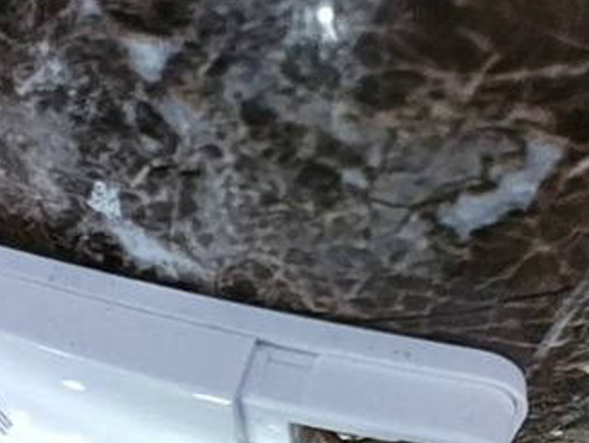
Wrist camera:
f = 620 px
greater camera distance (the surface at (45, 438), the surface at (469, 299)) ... The surface at (45, 438).
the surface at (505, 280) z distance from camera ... 2.6in.
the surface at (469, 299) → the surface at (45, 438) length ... 3.0in.
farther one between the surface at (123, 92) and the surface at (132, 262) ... The surface at (132, 262).
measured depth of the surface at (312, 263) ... 2.9in.
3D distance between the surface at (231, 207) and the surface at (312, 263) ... 0.5in.
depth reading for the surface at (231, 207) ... 2.8in.
